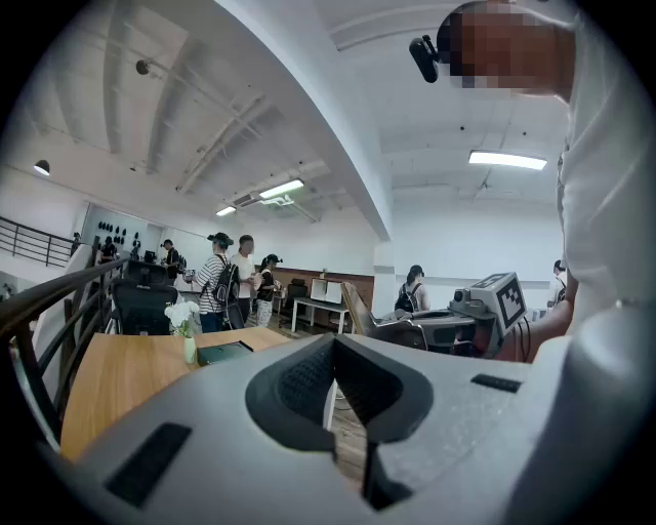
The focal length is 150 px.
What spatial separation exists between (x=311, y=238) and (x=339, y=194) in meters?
1.405

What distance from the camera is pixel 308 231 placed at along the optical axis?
168.63 inches

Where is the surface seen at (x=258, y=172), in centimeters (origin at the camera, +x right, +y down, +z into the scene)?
(-164.6, -204.7, 317.1)

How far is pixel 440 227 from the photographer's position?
107.42 inches

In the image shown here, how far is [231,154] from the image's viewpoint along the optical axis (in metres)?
2.555

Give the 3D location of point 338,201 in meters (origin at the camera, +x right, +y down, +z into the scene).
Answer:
(0.241, -1.475, 3.752)

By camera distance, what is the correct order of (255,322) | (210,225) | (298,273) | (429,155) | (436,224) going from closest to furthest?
1. (429,155)
2. (436,224)
3. (255,322)
4. (298,273)
5. (210,225)

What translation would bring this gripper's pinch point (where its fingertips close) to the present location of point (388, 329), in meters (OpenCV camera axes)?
(0.065, 0.032, 0.064)

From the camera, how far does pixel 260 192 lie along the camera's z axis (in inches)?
121.75

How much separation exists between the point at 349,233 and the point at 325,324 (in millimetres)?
2311

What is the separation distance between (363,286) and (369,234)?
1206 millimetres

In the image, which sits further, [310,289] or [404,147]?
[310,289]

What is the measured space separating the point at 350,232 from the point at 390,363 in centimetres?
375.2

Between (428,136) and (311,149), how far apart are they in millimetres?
1944

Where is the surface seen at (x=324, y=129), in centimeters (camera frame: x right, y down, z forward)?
(-3.0, -83.3, 81.8)

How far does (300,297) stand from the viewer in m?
3.530

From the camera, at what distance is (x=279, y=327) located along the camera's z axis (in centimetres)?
325.0

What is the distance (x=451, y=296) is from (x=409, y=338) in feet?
10.803

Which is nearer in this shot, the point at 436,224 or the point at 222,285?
the point at 222,285

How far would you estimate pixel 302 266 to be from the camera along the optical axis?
4.139 metres

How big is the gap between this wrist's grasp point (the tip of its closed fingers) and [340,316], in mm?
2789

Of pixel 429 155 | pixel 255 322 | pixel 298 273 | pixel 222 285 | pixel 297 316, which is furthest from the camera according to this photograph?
pixel 298 273

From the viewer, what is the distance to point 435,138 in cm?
165.3

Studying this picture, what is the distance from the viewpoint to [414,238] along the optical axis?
294.8 cm

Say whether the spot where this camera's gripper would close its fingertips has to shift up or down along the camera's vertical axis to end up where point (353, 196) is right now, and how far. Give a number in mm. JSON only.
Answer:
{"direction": "up", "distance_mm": 747}

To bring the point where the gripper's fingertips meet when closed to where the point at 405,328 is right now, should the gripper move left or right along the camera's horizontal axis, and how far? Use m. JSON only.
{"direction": "right", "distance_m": 0.086}

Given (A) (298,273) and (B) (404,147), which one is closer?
(B) (404,147)
